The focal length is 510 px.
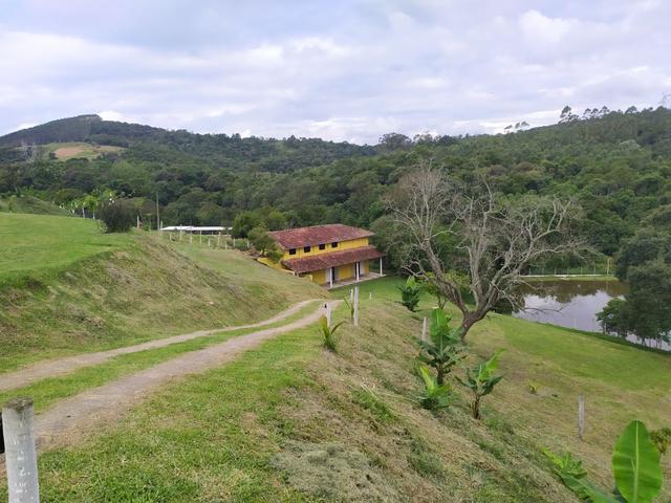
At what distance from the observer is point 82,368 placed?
9.38 meters

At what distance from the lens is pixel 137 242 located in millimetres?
20234

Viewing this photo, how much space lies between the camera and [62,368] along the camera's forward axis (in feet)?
31.1

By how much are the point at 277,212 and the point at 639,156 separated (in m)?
58.4

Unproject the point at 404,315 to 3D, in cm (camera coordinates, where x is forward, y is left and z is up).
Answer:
(2488, -334, -314)

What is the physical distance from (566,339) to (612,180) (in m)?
43.3

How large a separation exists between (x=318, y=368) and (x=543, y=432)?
26.2 feet

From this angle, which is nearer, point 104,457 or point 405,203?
point 104,457

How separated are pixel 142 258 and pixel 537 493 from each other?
49.0 ft

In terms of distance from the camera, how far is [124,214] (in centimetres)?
2339

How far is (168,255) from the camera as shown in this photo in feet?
70.2

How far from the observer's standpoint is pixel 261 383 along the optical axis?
8.11 m

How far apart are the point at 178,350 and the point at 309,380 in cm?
398

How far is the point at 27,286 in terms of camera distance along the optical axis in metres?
12.7

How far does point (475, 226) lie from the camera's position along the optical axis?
67.2ft

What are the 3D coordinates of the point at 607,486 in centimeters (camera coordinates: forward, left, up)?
(1095, -583, -504)

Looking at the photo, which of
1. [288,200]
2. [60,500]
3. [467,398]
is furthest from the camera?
[288,200]

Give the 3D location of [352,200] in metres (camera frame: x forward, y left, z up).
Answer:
(64.38, -2.18, 6.41)

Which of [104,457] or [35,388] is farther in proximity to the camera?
[35,388]

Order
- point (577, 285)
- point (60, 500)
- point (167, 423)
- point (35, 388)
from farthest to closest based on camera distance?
1. point (577, 285)
2. point (35, 388)
3. point (167, 423)
4. point (60, 500)

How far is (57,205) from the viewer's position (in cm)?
5553

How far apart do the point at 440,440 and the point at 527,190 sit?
58302mm

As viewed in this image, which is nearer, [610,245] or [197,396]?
[197,396]
